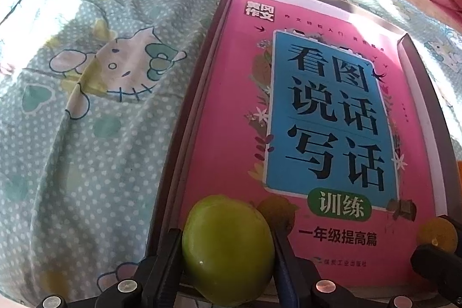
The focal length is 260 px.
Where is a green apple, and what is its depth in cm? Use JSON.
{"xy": [229, 250], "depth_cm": 9.4}
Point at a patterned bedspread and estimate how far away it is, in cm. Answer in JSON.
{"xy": [65, 115], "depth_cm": 15.1}
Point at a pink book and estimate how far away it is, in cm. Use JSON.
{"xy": [324, 115], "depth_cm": 19.0}
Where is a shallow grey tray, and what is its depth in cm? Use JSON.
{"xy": [189, 120], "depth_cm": 15.9}
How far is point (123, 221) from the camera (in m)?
0.144
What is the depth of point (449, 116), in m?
0.243
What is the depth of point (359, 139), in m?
0.188
